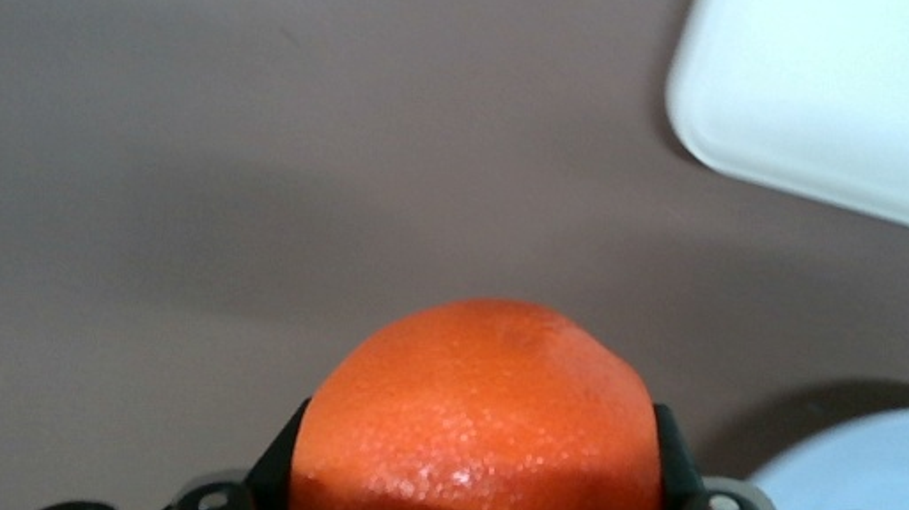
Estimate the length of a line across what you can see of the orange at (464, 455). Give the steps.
True size ≈ 6.7 cm
Endpoints: (293, 455), (660, 455)
Size in pixels = 660 - 293 = 367 px
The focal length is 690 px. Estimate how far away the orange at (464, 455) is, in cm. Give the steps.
Distance = focal length · true size / size in pixels = 690 · 6.7 / 367 = 12.6 cm
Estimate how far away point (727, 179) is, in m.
0.320
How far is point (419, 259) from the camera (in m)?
0.327
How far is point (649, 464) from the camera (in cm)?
12.3
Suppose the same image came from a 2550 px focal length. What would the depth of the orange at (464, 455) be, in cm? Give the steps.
Distance = focal length · true size / size in pixels = 2550 · 6.7 / 367 = 46.6 cm
